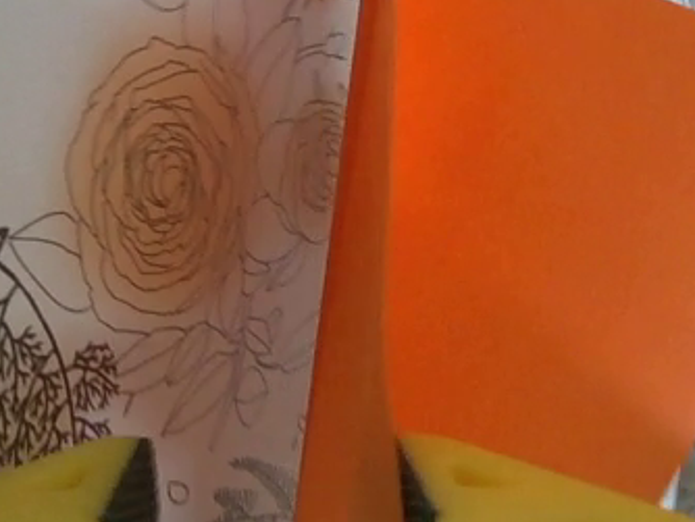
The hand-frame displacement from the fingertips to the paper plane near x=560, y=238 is 1.5 inches to the right, 0.7 inches up and 1.0 inches forward.
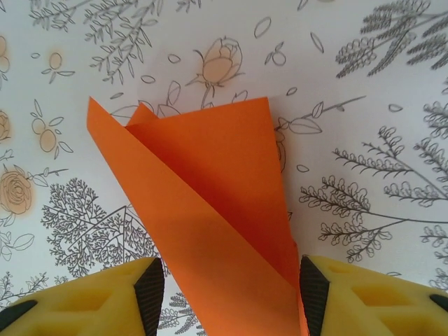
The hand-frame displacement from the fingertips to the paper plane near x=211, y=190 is 0.3 inches to the left, 0.6 inches up and 1.1 inches forward.
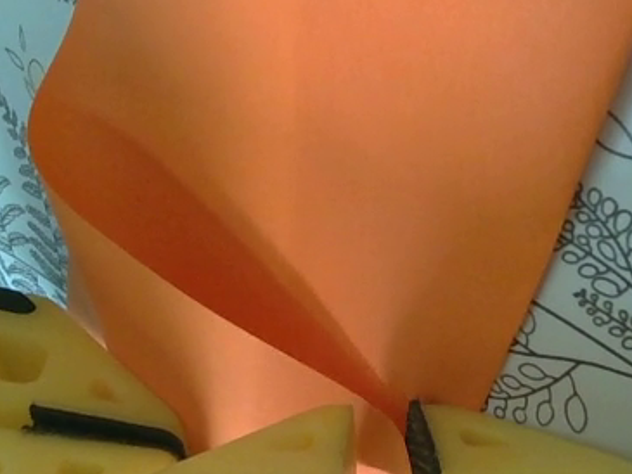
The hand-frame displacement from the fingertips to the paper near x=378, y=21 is 0.1 inches to the left, 2.2 inches up and 0.4 inches forward.
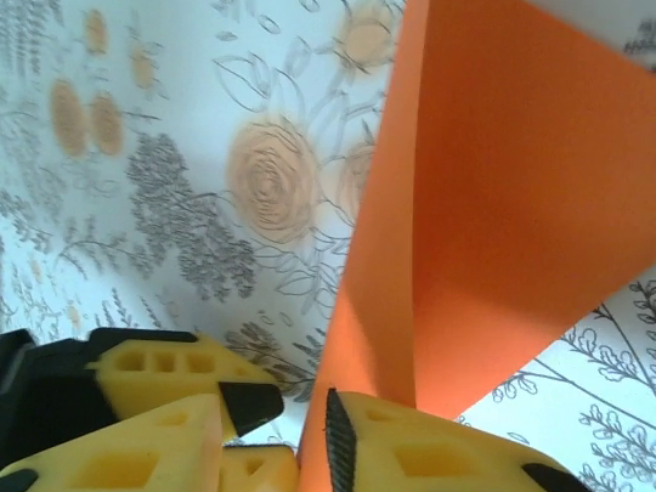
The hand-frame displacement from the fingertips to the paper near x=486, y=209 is 1.8 inches to the right, 1.3 inches up and 1.0 inches forward.
